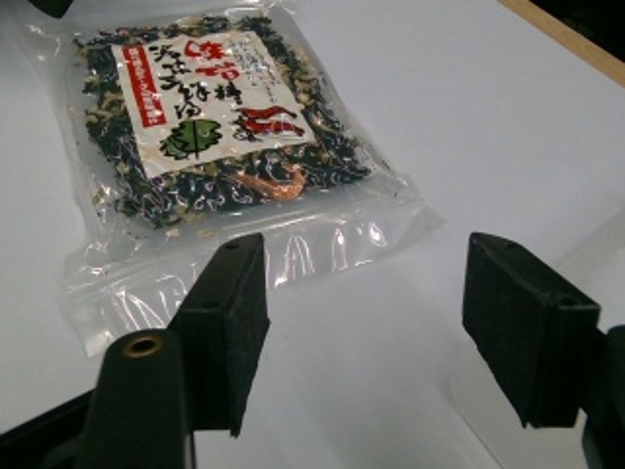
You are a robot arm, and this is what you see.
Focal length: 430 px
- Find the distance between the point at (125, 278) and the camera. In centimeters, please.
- The point at (125, 278) sits about 21.3cm away.
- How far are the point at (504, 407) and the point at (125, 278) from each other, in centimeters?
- About 19.1cm, straight-line.
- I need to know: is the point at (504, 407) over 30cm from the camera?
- no
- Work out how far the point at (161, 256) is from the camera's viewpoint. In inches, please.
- Looks like 8.6in.
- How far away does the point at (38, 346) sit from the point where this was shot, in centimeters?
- I'd estimate 19.2cm.
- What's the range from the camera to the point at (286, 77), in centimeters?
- Estimated at 28.7cm.
